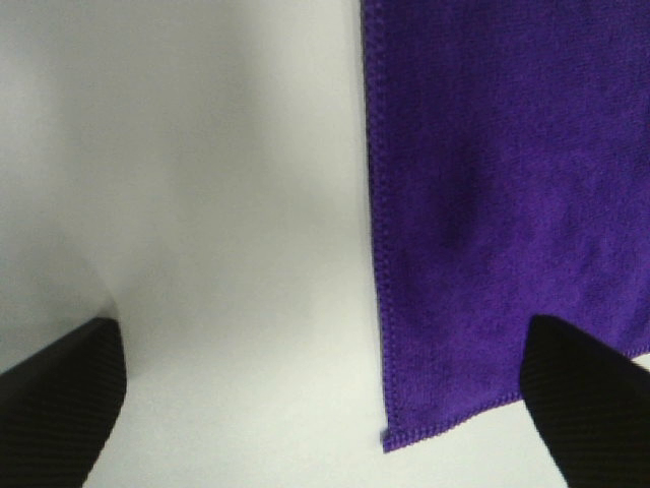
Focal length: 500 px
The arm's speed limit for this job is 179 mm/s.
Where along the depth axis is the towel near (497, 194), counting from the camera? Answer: ~150 millimetres.
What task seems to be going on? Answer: The gripper seems to be positioned to handle a purple cloth, with one finger over its edge.
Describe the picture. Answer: A purple cloth with stitched edges lies on a pale surface at the right, with two dark gripper fingers at the lower corners.
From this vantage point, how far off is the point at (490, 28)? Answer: ~133 millimetres.
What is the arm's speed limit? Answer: 179 mm/s
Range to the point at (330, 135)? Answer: ~127 millimetres.
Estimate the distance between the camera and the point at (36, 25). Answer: ~98 millimetres.
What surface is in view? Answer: A plain, pale white or light grey surface with soft shadows on it.
